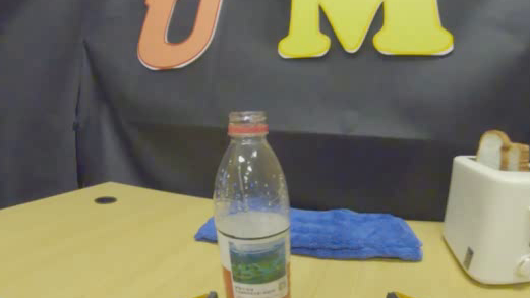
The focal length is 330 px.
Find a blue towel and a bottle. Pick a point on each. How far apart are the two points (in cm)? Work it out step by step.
Blue towel: at (335, 233), depth ≈ 50.0 cm
Bottle: at (253, 226), depth ≈ 23.8 cm
Gap across the image ≈ 11.6 cm
Depth gap = 50.0 - 23.8 = 26.2 cm
Straight-line distance = √(gap across the image² + depth gap²) = √(11.6² + 26.2²) = 28.7 cm
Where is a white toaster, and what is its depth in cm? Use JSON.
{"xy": [507, 205], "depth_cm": 31.1}
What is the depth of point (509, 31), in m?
0.450
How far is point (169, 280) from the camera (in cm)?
36.2
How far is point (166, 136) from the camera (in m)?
0.792
